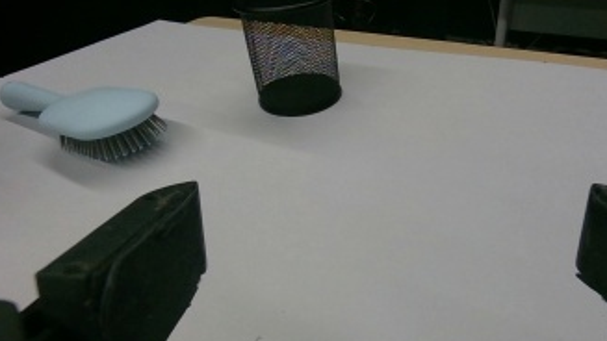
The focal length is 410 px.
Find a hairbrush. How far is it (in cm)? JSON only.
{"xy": [104, 121], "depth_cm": 30.4}
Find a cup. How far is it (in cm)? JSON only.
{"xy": [284, 10], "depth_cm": 31.4}
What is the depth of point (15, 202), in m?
0.301
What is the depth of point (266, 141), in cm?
34.4
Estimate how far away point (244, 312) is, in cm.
21.2
